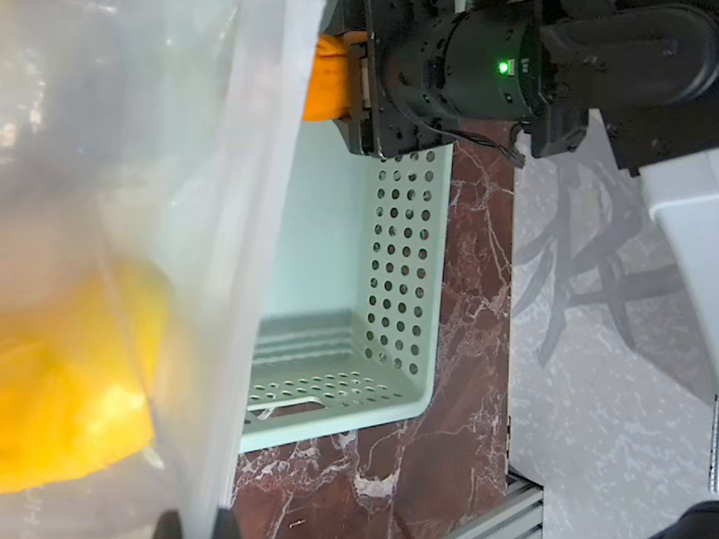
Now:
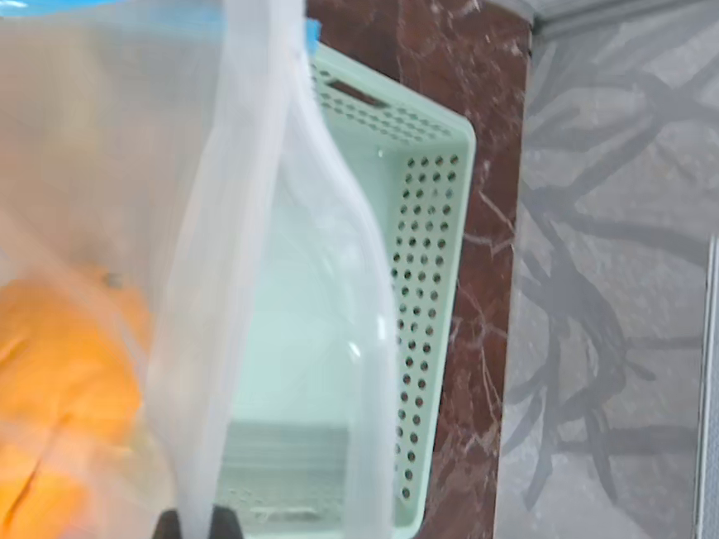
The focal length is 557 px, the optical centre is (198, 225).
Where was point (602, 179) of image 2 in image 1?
hidden
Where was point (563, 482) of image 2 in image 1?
[577, 334]
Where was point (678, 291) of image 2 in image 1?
hidden
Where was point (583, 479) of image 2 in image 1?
[599, 328]
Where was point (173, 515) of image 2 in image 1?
on the gripper
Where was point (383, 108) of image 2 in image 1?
out of view
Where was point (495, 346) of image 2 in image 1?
[501, 206]
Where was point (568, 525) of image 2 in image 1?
[583, 376]
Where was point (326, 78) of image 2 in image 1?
out of view
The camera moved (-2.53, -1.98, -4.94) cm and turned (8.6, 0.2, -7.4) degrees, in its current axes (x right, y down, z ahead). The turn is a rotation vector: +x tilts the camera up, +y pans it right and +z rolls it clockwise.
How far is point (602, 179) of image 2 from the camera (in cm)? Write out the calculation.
Same point in image 1: hidden, so can't triangulate
Estimated depth ≈ 66.9 cm
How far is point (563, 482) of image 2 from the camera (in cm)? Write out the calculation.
Same point in image 1: (577, 334)
Lens distortion: small, but non-square pixels can throw off triangulation
Estimated depth ≈ 67.2 cm
